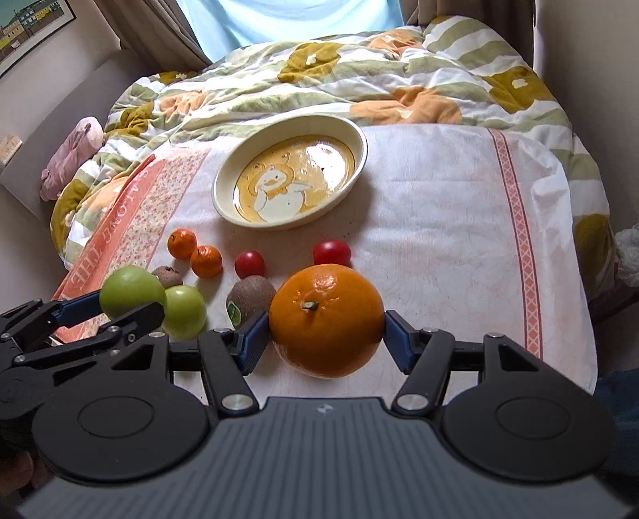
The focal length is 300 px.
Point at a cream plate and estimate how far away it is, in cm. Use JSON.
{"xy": [291, 172], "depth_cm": 37.7}
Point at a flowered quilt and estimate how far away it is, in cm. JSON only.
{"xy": [453, 71], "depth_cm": 67.5}
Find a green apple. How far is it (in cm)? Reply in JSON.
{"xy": [131, 287], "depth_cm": 16.5}
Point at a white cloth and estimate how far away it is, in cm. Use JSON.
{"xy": [431, 215], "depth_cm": 29.4}
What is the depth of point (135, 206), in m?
0.463
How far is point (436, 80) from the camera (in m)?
0.690
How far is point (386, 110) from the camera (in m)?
0.683
